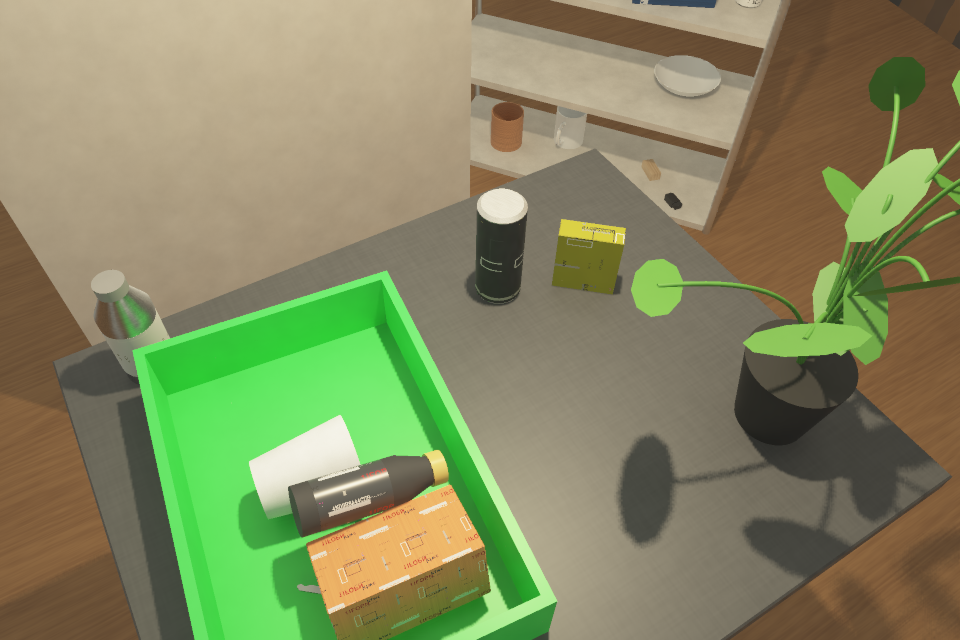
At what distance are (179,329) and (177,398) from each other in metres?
0.10

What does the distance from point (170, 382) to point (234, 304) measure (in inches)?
5.11

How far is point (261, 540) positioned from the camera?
0.69m

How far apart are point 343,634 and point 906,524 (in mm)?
1252

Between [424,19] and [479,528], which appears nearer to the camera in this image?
[479,528]

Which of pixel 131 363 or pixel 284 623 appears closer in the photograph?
pixel 284 623

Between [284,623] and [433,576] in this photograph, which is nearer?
[433,576]

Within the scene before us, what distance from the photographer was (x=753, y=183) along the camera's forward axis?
6.704ft

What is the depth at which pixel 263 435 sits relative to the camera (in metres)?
0.76

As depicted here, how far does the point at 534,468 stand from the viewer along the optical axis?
2.436ft

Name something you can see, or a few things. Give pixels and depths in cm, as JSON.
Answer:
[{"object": "box", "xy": [400, 567], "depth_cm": 59.4}, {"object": "can", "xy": [500, 245], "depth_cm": 79.6}]

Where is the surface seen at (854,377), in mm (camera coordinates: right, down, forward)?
(347, 53, 704)

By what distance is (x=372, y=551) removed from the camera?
1.997ft

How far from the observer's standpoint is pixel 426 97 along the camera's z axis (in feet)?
4.27

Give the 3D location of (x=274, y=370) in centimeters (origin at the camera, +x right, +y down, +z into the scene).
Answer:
(-21.9, 5.4, 80.7)

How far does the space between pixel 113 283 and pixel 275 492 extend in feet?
0.83

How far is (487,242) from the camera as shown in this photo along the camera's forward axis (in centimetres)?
79.9

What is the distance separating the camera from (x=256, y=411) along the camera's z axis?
2.540 feet
